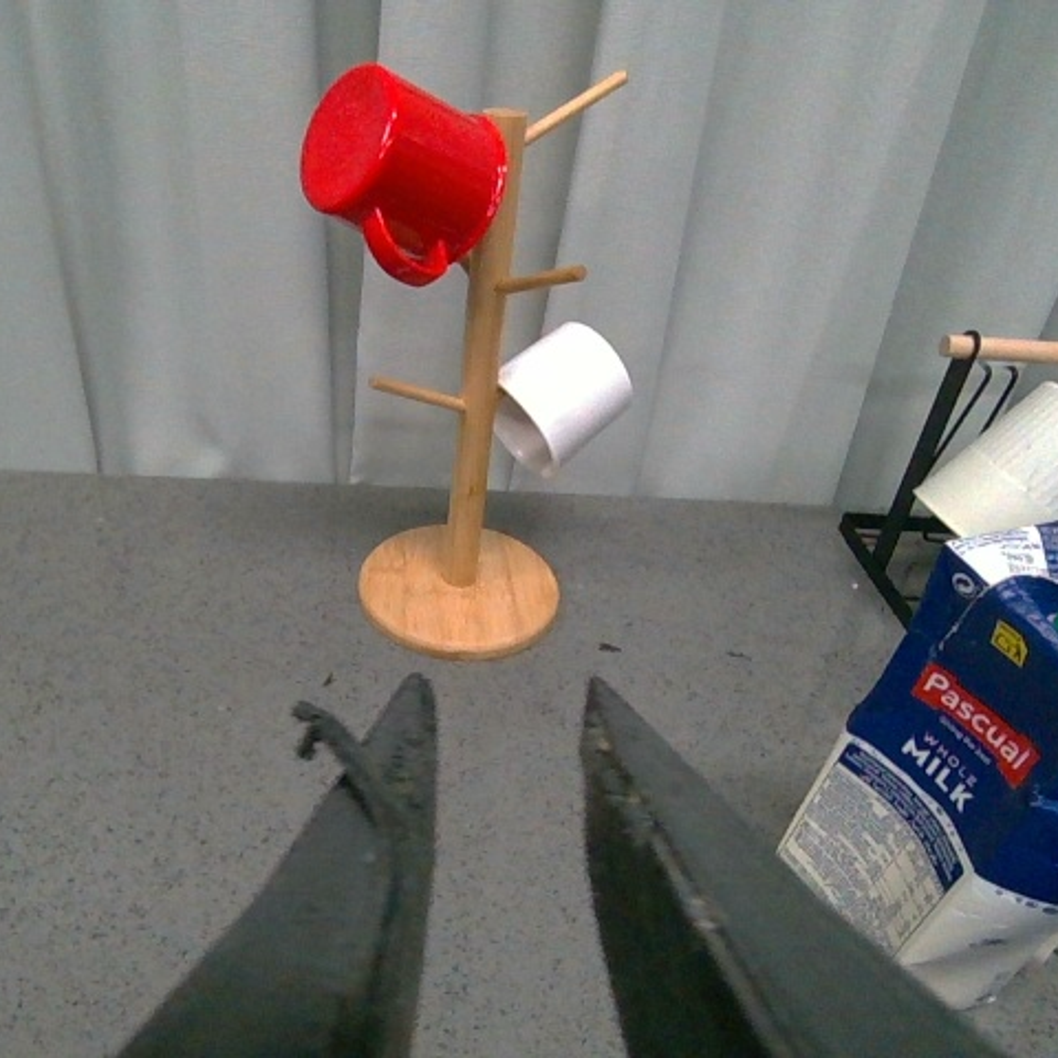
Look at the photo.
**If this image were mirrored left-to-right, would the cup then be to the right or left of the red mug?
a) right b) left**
b

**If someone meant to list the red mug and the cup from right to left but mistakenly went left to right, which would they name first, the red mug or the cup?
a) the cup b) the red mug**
b

